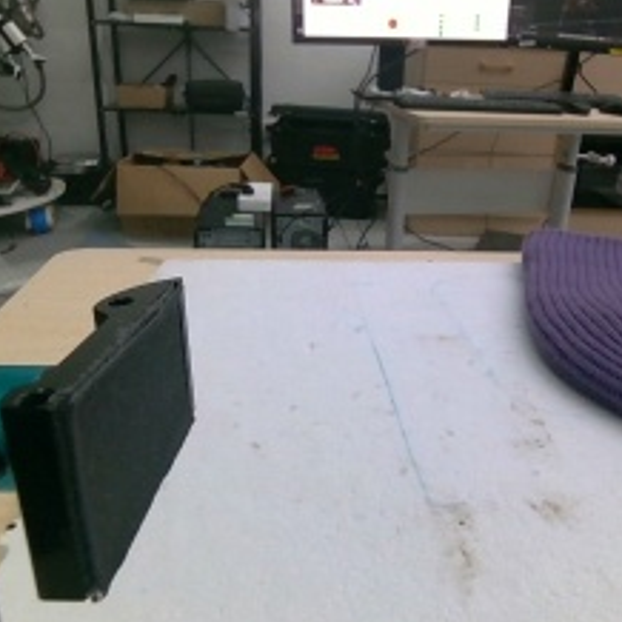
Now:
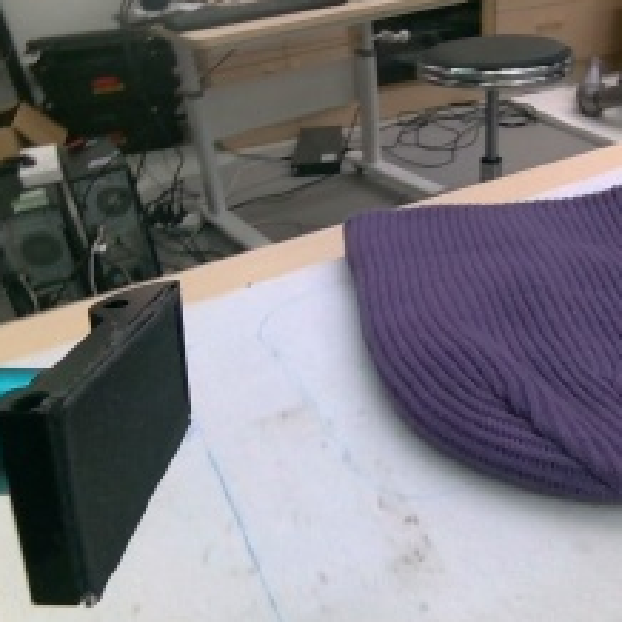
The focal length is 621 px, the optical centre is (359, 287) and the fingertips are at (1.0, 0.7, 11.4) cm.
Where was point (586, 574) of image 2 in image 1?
out of view
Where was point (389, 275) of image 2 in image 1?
[559, 269]
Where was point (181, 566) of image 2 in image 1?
[334, 395]
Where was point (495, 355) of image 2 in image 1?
out of view
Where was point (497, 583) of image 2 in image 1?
[607, 476]
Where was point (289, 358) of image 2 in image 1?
[454, 308]
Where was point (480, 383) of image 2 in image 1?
out of view
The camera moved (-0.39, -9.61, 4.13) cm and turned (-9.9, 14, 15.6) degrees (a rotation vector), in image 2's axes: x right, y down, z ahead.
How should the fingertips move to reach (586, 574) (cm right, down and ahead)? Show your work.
Same point in image 1: out of view, so can't triangulate
Estimated depth ≈ 22.1 cm
Right of the camera = (x - centre x) × depth / focal length = (586 - 359) × 22.1 / 621 = 8.1 cm
Down from the camera = (y - centre y) × depth / focal length = (574 - 287) × 22.1 / 621 = 10.2 cm
Offset = (right, down, depth) - fingertips = (8.1, 10.2, 22.1) - (1.0, 0.7, 11.4) = (7.1, 9.5, 10.7) cm
Between the fingers? no
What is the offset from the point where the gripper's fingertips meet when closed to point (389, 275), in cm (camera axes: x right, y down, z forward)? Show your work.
Same point in image 1: (559, 269)
Lens distortion: small
Without the rotation = (559, 269) rotated by (9.9, -14, -15.6) degrees = (379, 132)
Parallax in y = 132 - 275 = -143 px
Pixels from centre = 132 - 287 = -155 px
Depth = (focal length × move down - pixels from centre × move ahead) / parallax = (621 × (-9.61) - (-155) × 4.13) / (-143) = (-5967.81 - (-640.15)) / (-143) = -5327.66 / (-143) = 37.3 cm
Right of the camera = (x - centre x) × depth / focal length = (389 - 359) × 37.3 / 621 = 1.8 cm
Down from the camera = (y - centre y) × depth / focal length = (275 - 287) × 37.3 / 621 = -0.7 cm
Offset = (right, down, depth) - fingertips = (1.8, -0.7, 37.3) - (1.0, 0.7, 11.4) = (0.8, -1.4, 25.9) cm
Between the fingers? no
